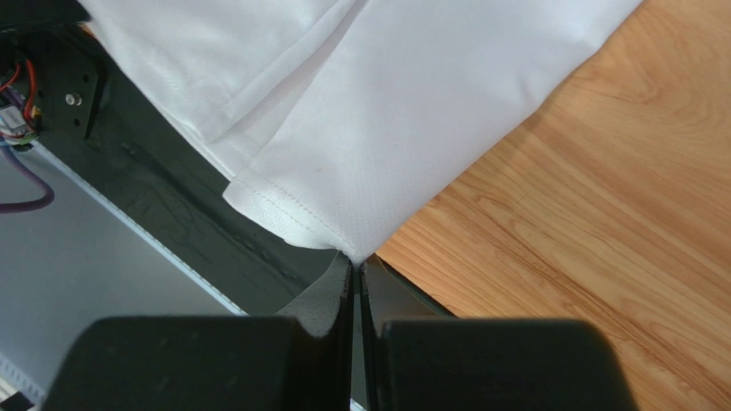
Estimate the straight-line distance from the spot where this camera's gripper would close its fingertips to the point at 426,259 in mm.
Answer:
105

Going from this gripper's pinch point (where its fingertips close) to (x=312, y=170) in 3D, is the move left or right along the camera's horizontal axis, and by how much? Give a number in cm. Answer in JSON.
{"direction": "left", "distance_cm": 1.9}

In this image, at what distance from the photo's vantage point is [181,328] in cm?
3.3

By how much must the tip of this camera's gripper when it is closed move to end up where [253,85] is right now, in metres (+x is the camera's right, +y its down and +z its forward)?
(-0.049, -0.072, 0.021)

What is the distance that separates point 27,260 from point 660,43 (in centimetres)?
57.6

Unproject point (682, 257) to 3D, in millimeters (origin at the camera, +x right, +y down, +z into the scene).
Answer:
(170, 28, 193)

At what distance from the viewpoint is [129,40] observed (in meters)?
0.164

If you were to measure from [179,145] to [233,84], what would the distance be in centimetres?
13.6

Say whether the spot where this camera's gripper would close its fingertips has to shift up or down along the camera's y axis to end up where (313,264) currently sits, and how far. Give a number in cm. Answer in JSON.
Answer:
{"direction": "down", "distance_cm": 2.7}

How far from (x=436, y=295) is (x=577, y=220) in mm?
98

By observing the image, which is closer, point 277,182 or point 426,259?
point 277,182

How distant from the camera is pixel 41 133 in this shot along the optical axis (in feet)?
1.061

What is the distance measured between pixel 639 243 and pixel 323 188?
0.177 meters

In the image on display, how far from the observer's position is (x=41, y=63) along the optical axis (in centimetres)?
29.3

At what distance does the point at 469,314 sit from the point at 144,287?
29.3 centimetres

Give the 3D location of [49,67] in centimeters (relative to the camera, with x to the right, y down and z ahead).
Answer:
(-24.8, -10.9, 29.1)

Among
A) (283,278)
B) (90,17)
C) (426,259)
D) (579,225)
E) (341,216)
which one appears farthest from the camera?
(283,278)

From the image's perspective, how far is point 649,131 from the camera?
181mm

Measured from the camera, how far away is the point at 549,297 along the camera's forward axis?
0.733 ft

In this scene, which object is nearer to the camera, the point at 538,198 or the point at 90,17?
the point at 90,17

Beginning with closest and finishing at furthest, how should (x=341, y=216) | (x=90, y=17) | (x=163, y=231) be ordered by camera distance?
(x=341, y=216) < (x=90, y=17) < (x=163, y=231)

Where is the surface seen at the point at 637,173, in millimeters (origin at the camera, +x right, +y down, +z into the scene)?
(143, -16, 188)

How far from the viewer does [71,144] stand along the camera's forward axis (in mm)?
318

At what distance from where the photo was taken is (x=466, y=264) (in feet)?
0.770

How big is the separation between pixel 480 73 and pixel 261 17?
0.106 meters

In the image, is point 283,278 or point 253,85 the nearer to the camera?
point 253,85

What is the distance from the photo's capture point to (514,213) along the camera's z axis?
215mm
